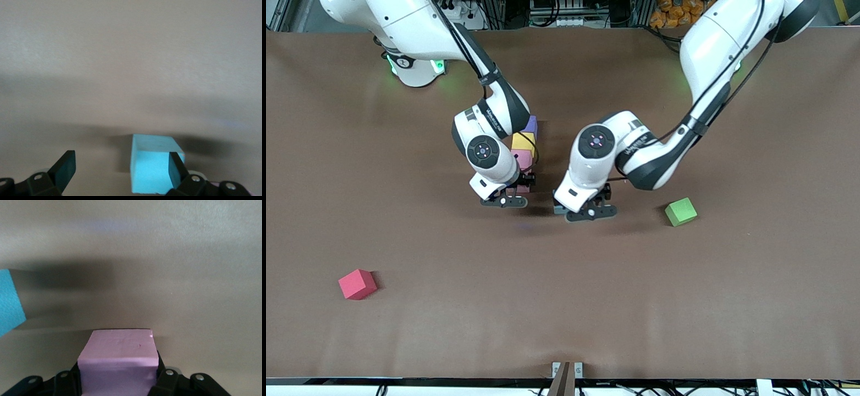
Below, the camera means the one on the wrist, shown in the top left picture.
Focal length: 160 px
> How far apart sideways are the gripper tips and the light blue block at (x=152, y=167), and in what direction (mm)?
Estimate: 35 millimetres right.
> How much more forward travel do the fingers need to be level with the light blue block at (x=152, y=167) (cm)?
2.6 centimetres forward.
